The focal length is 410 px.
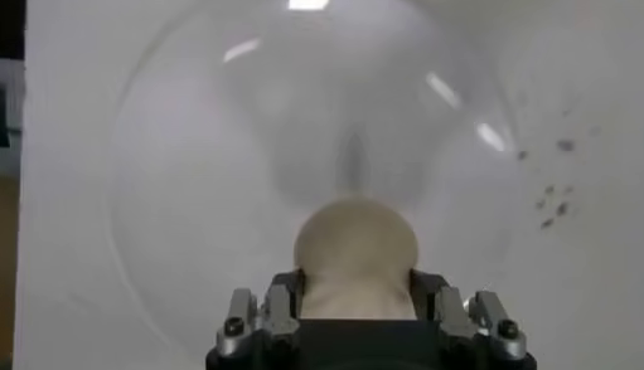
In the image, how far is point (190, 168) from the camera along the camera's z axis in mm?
323

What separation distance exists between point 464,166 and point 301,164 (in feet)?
0.434

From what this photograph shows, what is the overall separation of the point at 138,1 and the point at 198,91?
0.086m

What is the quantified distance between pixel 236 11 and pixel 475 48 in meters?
0.195

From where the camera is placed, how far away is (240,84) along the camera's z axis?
0.320 metres

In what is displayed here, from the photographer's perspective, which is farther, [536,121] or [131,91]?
[536,121]

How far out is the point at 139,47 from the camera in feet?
1.058

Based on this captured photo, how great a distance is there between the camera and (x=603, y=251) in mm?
349

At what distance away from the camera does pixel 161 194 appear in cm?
32.2

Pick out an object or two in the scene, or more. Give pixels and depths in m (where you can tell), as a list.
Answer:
- bun (356, 252)
- plate (183, 139): 0.320 m

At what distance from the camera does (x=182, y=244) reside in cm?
32.6

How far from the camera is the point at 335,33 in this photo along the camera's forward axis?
12.43 inches

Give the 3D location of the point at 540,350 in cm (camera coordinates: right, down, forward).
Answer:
(18.9, 14.3, 34.8)

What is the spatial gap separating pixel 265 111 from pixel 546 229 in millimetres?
257

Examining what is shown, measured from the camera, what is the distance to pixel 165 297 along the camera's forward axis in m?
0.326

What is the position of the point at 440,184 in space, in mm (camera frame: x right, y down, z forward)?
(97, -1, 335)
